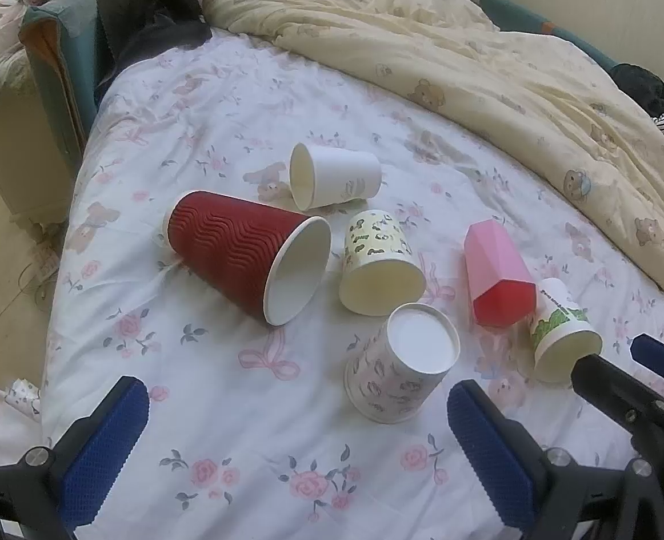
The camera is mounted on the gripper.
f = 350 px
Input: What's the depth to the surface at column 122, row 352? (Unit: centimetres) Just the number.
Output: 22.4
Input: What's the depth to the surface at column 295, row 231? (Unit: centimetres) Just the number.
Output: 23.1
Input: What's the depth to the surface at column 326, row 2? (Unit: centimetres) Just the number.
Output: 89.2
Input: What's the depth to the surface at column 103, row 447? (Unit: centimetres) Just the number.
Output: 6.9
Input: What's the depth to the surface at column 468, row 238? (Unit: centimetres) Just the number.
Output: 35.4
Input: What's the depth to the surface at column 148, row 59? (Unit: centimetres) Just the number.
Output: 53.7
